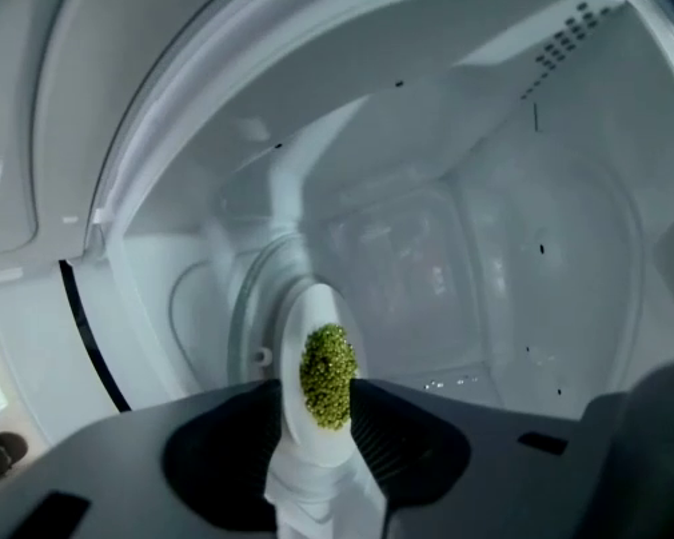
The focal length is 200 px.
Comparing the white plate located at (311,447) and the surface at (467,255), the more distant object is the surface at (467,255).
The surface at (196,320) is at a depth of 89 millimetres.
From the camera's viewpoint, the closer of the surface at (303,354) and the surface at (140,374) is the surface at (140,374).
